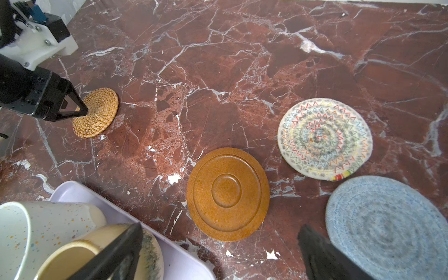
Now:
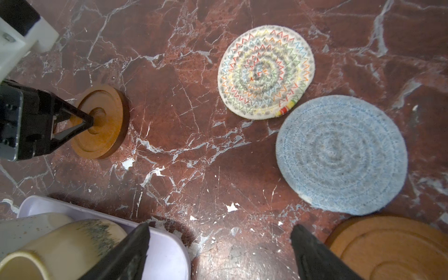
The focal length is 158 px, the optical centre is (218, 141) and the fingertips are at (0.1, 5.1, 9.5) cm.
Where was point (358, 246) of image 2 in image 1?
out of view
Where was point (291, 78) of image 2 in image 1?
[349, 151]
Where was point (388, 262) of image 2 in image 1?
out of view
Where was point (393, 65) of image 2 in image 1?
[446, 168]
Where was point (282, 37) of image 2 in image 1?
[344, 113]
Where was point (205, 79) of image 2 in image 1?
[265, 126]
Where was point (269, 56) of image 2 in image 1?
[330, 125]
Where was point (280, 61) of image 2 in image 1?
[340, 132]
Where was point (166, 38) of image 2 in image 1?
[235, 81]
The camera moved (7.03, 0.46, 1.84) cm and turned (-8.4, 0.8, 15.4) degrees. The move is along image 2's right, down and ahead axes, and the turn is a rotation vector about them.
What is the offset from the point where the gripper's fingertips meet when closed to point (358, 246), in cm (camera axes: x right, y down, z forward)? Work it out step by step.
In image 1: out of view, so can't triangulate
Depth ≈ 13.7 cm
Right of the camera ≈ 12.2 cm
Down from the camera ≈ 8.5 cm
Offset = (right, down, depth) - fingertips = (12.2, 8.5, 13.7) - (0.1, 5.1, 9.5) = (12.1, 3.4, 4.2) cm
Would the fingertips close on that exact spot? no
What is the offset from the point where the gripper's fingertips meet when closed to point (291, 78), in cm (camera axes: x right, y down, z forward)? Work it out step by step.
In image 1: (349, 151)
Lens distortion: small
With the camera's turn undone = (349, 151) rotated by (8.4, -0.8, -15.4) degrees = (342, 93)
Shift in x = 342 - 291 = 51 px
Pixels from centre = 342 - 218 = 124 px
Depth = (focal length · move right - pixels from centre · move ahead) / shift = (158 · 7.03 - 124 · 1.84) / 51 = (1110.74 - 228.16) / 51 = 882.58 / 51 = 17.3 cm
Right of the camera ≈ 8.0 cm
Down from the camera ≈ -6.4 cm
Offset = (right, down, depth) - fingertips = (8.0, -6.4, 17.3) - (0.1, 5.1, 9.5) = (7.9, -11.5, 7.8) cm
Would the fingertips close on that exact spot? no
